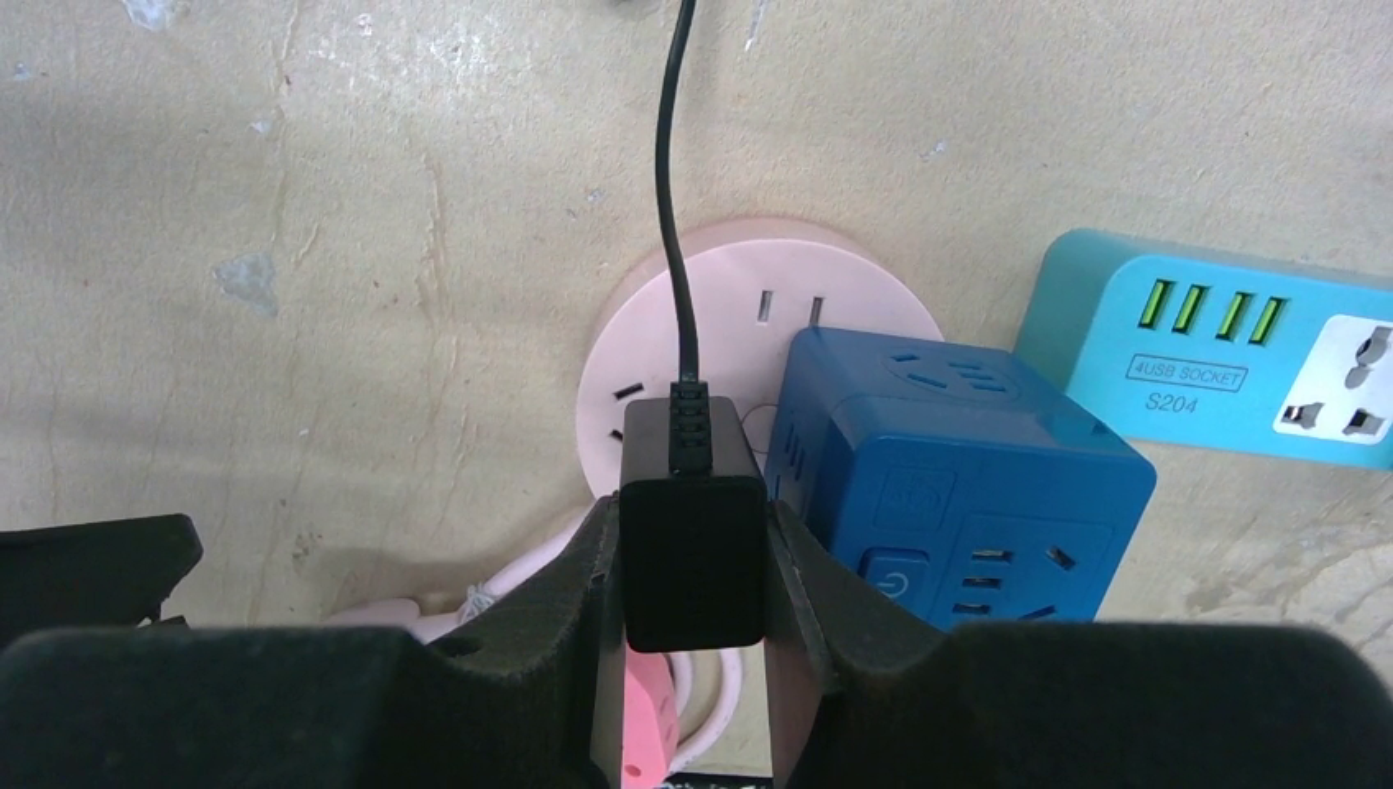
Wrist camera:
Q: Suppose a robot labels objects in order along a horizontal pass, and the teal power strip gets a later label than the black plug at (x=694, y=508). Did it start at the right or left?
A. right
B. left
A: B.
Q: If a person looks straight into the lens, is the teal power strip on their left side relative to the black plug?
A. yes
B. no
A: A.
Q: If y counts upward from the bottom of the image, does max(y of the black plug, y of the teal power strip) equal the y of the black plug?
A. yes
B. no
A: B.
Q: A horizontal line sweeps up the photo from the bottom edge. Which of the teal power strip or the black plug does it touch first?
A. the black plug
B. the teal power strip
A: A.
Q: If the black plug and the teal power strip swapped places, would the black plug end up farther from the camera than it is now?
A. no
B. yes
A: B.
